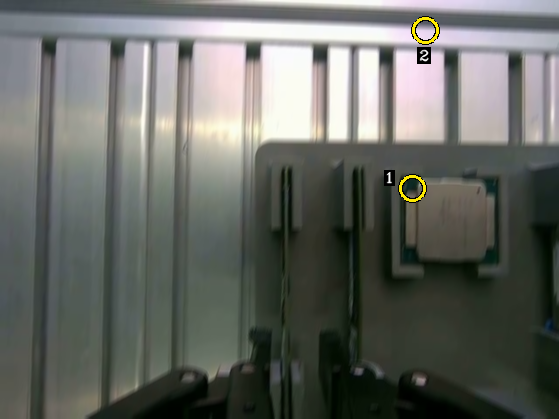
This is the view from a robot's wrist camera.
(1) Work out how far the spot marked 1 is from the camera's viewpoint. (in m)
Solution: 0.185 meters
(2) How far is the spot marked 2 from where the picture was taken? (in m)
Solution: 0.207 meters
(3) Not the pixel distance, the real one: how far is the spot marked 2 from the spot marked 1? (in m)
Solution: 0.103 meters
